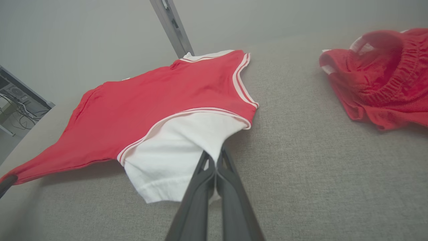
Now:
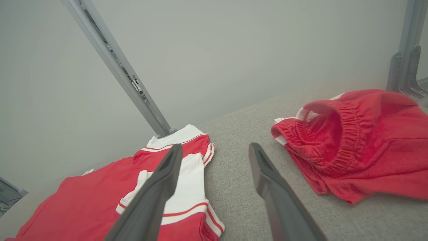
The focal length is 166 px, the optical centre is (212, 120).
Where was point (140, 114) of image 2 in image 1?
[166, 36]
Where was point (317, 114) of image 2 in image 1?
[372, 48]
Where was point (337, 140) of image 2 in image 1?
[388, 73]
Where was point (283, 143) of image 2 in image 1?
[329, 72]
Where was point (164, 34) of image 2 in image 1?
out of view
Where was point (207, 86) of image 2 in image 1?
[242, 9]
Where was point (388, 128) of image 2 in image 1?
out of view
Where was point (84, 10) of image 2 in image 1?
out of view
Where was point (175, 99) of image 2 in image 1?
[204, 22]
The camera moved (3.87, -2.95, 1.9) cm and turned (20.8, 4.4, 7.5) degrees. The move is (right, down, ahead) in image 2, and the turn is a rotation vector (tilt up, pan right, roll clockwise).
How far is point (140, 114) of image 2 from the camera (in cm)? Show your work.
Match in image 1: (166, 36)
Lens distortion: small
Without the rotation = (166, 36) rotated by (-20.8, -4.4, -7.5) degrees = (151, 108)
Parallax in x = 151 - 140 = 11 px
Pixels from centre = 151 - 212 = -61 px
Depth = (focal length · move right - pixels from centre · move ahead) / parallax = (166 · 3.87 - (-61) · 1.9) / 11 = (642.42 - (-115.9)) / 11 = 758.32 / 11 = 68.9 cm
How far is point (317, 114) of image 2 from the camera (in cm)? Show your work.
Match in image 1: (372, 48)
Lens distortion: too large to triangulate
Depth by eye ≈ 23.1 cm
